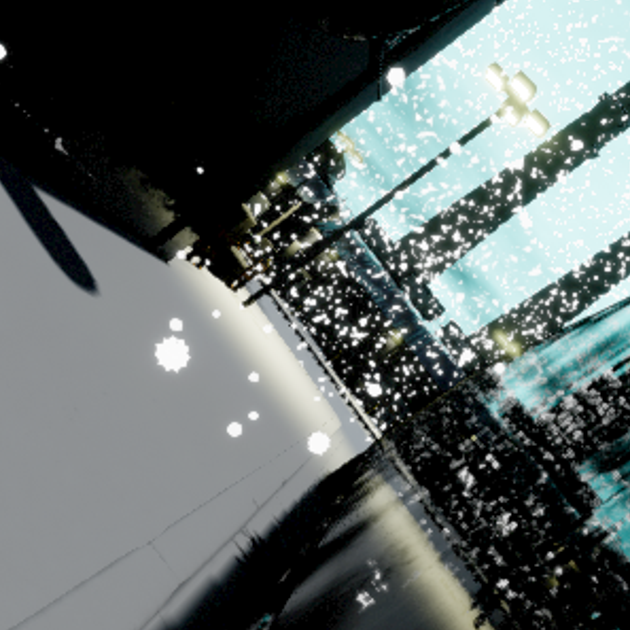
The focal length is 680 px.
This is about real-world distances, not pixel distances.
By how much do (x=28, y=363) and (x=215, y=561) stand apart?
7.94ft

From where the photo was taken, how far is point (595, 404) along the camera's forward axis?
223 centimetres

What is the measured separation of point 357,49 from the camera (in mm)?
10810

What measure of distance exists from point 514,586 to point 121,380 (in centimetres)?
515

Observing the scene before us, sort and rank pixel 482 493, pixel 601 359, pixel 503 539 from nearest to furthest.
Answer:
pixel 503 539
pixel 482 493
pixel 601 359

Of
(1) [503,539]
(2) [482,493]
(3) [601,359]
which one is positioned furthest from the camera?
(3) [601,359]

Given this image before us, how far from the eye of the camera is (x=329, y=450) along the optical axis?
17567 mm

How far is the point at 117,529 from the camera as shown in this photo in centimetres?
400

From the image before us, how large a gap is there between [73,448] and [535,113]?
18618 mm

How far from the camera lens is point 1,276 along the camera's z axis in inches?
193

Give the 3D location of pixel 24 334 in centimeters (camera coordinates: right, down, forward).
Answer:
(-207, 14, 461)

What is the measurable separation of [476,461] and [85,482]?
2437 mm

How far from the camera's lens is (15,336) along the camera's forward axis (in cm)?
443

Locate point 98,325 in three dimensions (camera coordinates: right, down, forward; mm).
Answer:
(-2085, 106, 6299)

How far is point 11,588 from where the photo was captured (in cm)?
277

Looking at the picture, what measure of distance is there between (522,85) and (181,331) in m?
13.7

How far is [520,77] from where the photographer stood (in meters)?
19.1

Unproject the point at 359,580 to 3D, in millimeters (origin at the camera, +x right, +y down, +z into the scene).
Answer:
(122, 777, 1987)

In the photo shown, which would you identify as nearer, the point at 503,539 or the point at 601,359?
the point at 503,539

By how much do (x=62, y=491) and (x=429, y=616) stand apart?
118 inches

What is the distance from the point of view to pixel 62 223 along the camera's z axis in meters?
7.62
